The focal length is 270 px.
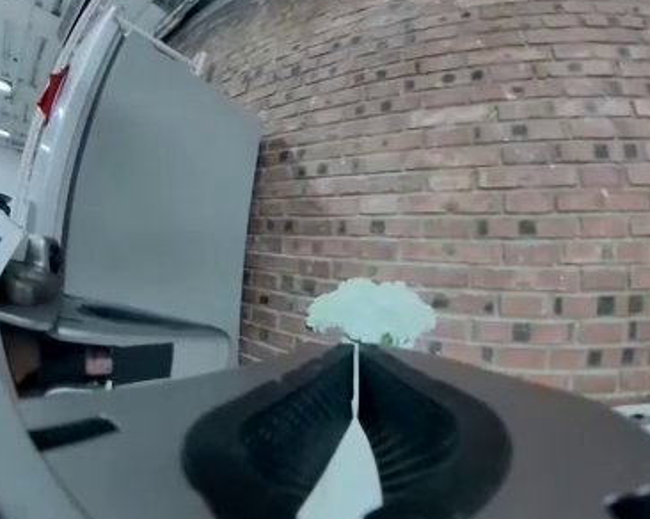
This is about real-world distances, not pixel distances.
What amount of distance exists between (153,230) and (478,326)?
0.776 meters

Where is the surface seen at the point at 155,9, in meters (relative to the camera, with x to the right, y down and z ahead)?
(-1.261, -1.635, 1.220)

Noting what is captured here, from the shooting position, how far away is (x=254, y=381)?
8.0cm

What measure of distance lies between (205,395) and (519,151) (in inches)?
27.97

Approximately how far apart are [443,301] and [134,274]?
27.66 inches

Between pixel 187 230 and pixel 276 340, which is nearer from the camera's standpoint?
pixel 187 230

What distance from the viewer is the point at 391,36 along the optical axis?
0.657 m

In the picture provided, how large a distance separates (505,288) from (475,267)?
0.084 meters

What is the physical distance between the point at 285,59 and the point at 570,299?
4.024 ft

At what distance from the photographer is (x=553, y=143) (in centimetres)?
45.4

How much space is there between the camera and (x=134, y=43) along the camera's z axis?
419 millimetres

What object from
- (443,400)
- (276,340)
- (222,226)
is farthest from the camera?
(276,340)

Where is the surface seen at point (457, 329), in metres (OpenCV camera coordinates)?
(0.303, 0.173, 0.585)

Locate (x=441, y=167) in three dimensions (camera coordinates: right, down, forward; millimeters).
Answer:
(290, -223, 599)

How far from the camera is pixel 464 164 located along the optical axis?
0.569m

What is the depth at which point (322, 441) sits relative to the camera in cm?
9.5

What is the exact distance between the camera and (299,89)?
840mm

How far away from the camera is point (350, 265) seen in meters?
0.729

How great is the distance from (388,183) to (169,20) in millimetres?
1986

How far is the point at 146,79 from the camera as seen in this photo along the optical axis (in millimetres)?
474

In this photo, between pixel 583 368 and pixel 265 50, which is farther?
pixel 265 50

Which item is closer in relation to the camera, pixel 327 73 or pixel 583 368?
pixel 583 368

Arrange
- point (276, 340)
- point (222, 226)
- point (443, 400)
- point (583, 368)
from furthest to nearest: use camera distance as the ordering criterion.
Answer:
point (276, 340), point (222, 226), point (583, 368), point (443, 400)
